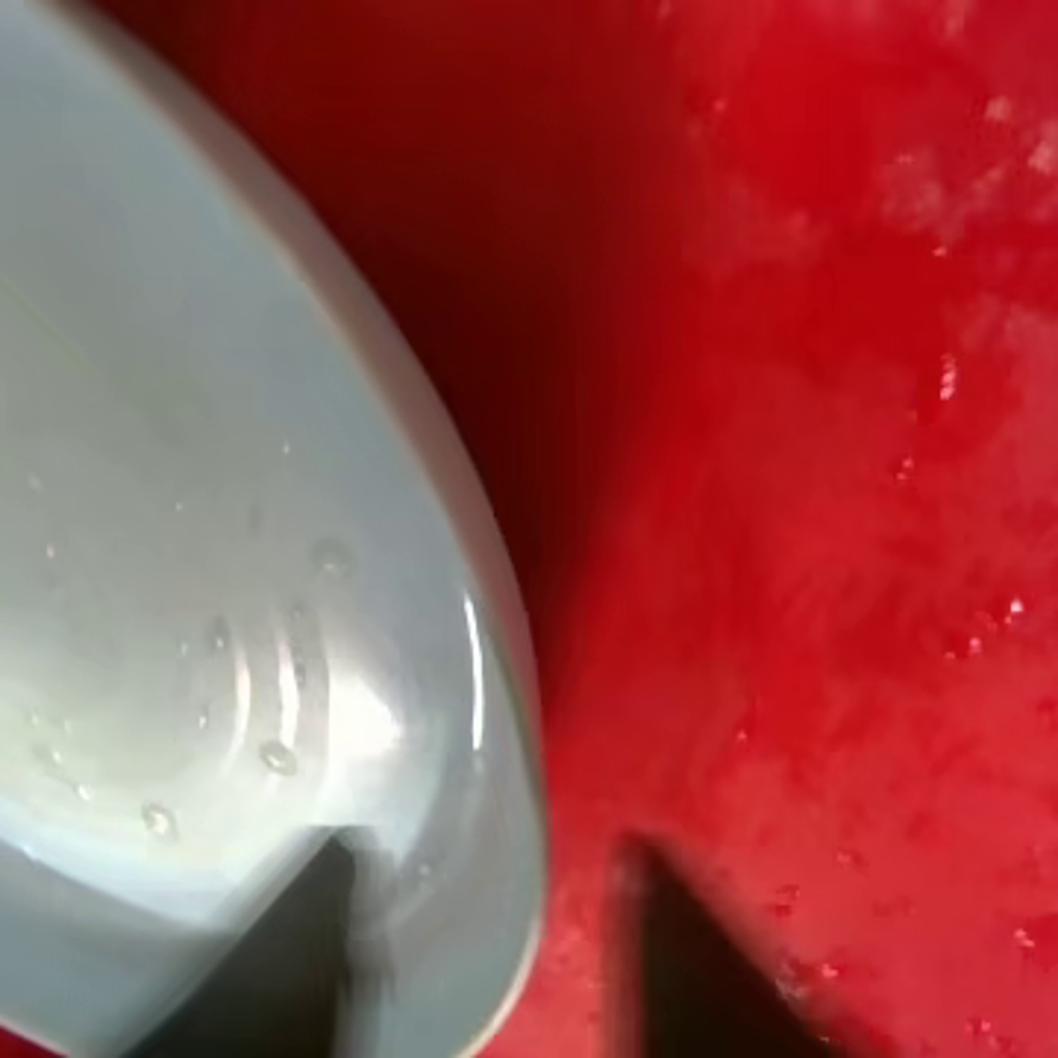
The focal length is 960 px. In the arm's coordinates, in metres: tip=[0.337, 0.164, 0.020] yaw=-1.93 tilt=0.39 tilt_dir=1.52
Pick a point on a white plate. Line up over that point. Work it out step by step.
White plate: at (39, 618)
Spot straight below the gripper: (563, 712)
Offset right in the image ~ -0.083 m
Offset up in the image ~ -0.008 m (measured in the arm's xy plane; from this camera angle, the point appears above the landing spot)
Image right, in the arm's axes = (cos(yaw), sin(yaw)) = (cos(-1.93), sin(-1.93)) = (-0.352, -0.936)
Image up, in the arm's axes = (-sin(yaw), cos(yaw)) = (0.936, -0.352)
Move = offset right * image right + offset up * image up = -0.083 * (-0.352, -0.936) + (-0.008) * (0.936, -0.352) = (0.022, 0.081) m
New position = tip + move = (0.337, 0.164) + (0.022, 0.081) = (0.359, 0.245) m
Distance to move = sqrt(0.022**2 + 0.081**2) = 0.084 m
Lined up before the move (within 0.02 m)? 0.084 >= 0.02, so no
